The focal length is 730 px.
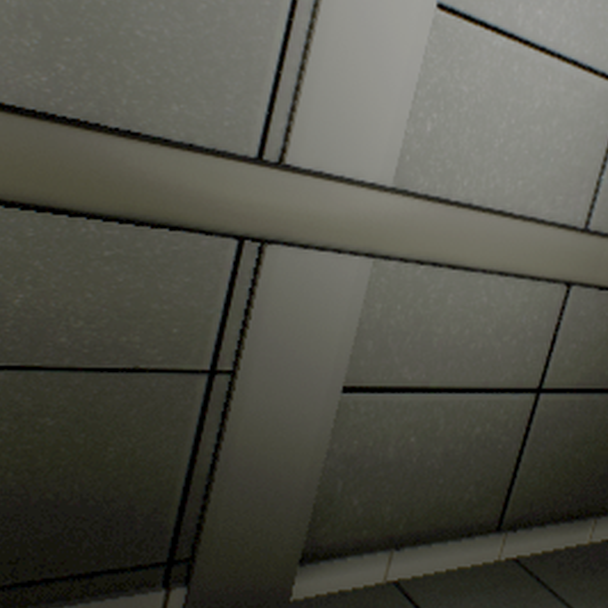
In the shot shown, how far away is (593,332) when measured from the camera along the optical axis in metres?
2.33

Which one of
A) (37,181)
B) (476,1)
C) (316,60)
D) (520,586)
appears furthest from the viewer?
(520,586)

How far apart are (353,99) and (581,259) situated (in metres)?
0.93

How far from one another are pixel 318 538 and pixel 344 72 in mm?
1245

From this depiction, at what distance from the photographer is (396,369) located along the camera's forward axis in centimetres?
201

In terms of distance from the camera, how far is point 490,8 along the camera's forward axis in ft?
5.83

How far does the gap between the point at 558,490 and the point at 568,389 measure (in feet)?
1.30

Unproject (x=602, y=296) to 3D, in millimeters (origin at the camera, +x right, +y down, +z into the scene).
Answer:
(998, -26, 2298)

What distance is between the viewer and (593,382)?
2414 mm

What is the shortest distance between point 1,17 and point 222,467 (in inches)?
41.6

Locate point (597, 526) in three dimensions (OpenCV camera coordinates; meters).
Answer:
(1.11, 0.84, 2.65)

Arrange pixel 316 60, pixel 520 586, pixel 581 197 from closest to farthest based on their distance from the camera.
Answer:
pixel 316 60
pixel 581 197
pixel 520 586

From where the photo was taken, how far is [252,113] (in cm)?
160

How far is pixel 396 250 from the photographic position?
1824 millimetres

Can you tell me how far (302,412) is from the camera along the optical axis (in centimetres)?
188

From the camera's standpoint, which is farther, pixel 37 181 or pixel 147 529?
pixel 147 529

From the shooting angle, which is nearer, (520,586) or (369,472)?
(369,472)

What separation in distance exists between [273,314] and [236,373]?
0.53 feet

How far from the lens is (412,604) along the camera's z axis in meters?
2.13

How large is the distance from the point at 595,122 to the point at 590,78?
13 centimetres

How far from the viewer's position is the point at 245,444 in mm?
1837

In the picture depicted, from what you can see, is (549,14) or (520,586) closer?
(549,14)

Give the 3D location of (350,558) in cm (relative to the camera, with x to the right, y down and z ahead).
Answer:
(15, 72, 212)
